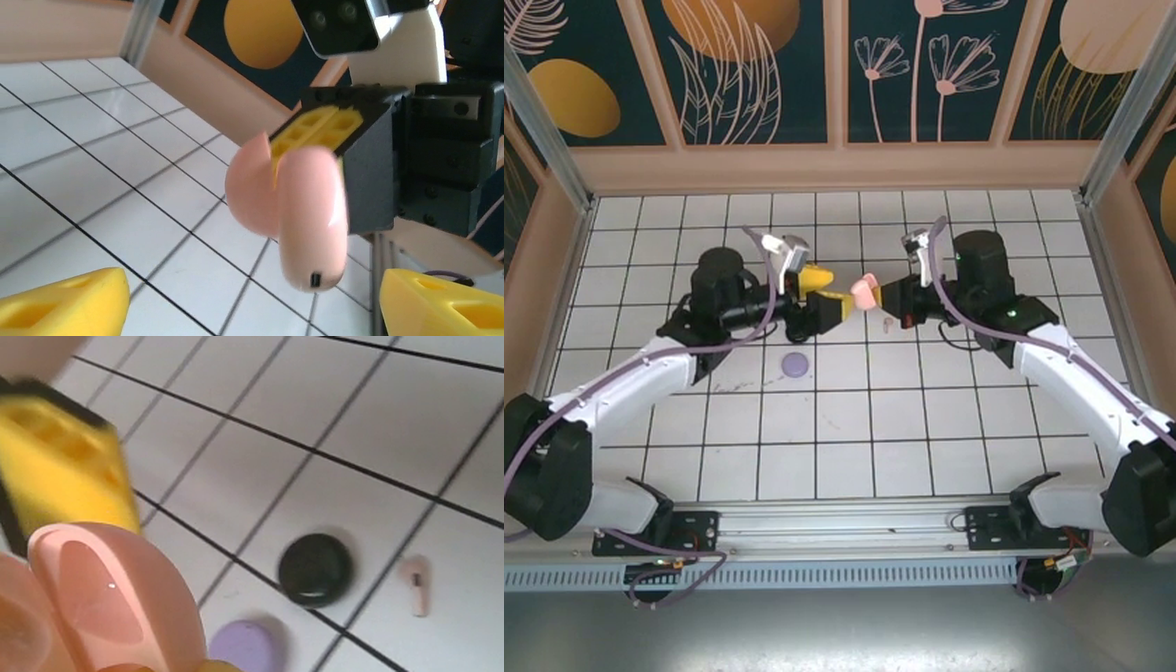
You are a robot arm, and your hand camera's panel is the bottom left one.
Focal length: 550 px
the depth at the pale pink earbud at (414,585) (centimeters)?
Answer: 30.5 centimeters
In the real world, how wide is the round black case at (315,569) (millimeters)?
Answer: 48 millimeters
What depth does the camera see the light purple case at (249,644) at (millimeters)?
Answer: 337 millimeters
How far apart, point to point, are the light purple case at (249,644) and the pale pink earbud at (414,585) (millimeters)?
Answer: 103 millimeters
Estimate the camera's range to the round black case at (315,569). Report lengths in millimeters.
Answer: 340 millimeters
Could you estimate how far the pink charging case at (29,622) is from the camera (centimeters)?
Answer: 8.5 centimeters
